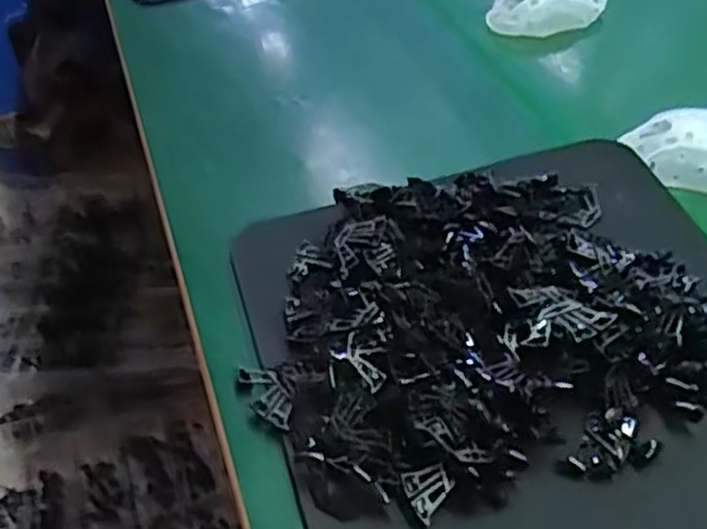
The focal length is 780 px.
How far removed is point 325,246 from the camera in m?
0.50

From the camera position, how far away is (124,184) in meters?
1.46

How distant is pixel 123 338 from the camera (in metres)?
1.27

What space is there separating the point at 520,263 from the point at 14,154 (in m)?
1.42

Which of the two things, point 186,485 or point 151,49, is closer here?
point 151,49

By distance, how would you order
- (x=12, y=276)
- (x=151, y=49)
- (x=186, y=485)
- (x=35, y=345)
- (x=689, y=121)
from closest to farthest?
1. (x=689, y=121)
2. (x=151, y=49)
3. (x=186, y=485)
4. (x=35, y=345)
5. (x=12, y=276)

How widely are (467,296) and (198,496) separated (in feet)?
2.62

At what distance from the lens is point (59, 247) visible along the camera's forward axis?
54.80 inches

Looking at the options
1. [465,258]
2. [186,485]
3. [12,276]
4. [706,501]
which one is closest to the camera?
[706,501]

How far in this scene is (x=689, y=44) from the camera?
45.95 inches

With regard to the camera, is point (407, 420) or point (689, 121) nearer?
point (407, 420)

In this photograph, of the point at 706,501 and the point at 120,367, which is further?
the point at 120,367

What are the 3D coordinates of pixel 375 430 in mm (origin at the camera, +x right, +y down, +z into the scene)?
(12, 86, 404)

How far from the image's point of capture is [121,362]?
1252 mm

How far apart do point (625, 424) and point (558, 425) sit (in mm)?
34

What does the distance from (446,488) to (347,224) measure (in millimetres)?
189

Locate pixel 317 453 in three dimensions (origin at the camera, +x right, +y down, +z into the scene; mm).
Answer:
(-19, 99, 406)

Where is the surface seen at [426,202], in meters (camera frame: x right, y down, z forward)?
(0.049, -0.042, 0.524)

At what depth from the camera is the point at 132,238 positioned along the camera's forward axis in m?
1.36

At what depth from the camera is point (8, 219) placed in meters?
1.50

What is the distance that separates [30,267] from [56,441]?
13.57 inches

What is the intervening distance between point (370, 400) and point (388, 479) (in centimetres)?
4.4

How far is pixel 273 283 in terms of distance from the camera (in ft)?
1.65
